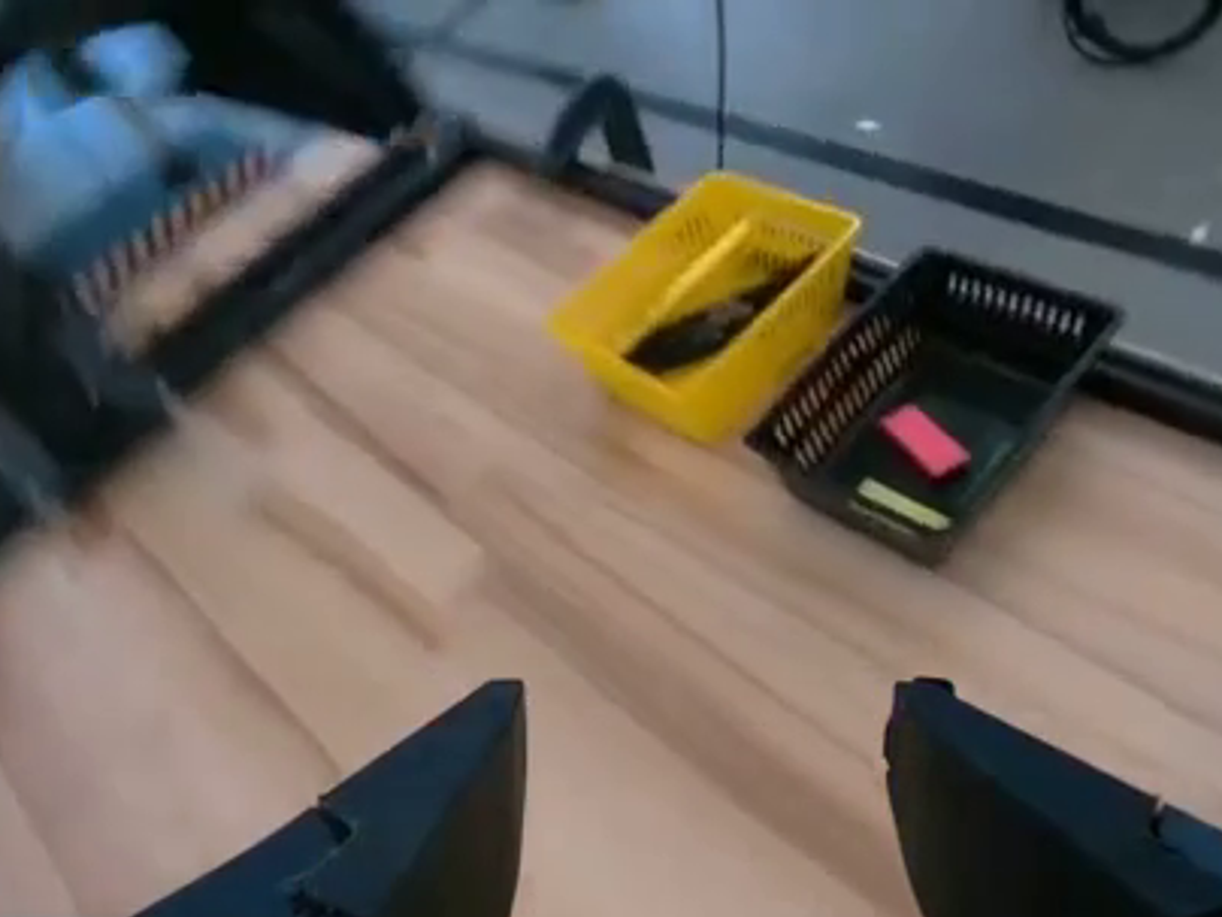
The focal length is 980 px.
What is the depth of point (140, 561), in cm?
62.3
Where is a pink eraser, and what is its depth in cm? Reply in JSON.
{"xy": [911, 428], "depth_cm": 50.6}
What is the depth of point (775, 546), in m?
0.498
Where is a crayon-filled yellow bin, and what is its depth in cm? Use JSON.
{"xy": [742, 240], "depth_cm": 58.8}
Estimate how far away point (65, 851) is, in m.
0.508
